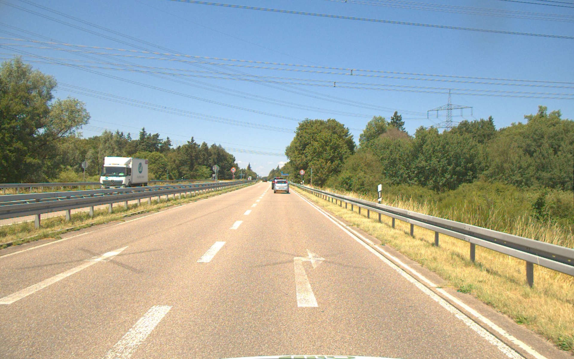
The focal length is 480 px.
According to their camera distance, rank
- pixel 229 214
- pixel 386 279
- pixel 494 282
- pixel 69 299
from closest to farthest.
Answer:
1. pixel 69 299
2. pixel 494 282
3. pixel 386 279
4. pixel 229 214

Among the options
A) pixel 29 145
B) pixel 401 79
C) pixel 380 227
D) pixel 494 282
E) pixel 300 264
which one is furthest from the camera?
pixel 29 145

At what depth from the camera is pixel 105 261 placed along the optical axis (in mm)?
9010

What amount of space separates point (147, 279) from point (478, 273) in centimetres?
518

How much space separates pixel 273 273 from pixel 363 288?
167 centimetres

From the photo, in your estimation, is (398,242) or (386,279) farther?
(398,242)

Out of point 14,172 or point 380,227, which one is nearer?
point 380,227

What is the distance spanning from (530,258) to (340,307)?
2.83m

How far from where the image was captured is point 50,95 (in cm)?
6401

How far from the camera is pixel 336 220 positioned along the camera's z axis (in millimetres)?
18992

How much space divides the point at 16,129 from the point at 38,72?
854 cm

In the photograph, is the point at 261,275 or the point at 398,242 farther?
the point at 398,242

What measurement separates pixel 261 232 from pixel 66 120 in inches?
2002

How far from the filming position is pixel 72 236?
41.5ft

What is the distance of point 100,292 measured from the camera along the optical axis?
651 centimetres

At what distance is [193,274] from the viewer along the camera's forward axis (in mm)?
7872

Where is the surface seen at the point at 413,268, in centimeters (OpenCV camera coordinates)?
(216, 155, 855)

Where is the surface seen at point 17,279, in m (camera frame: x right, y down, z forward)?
(-4.15, 1.49, 7.29)

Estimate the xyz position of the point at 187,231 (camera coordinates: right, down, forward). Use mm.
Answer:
(-3062, 1535, 14151)

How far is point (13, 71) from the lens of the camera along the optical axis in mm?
54558

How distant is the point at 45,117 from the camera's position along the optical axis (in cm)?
5916

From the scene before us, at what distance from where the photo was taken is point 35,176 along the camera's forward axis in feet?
185

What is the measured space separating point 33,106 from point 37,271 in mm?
57355
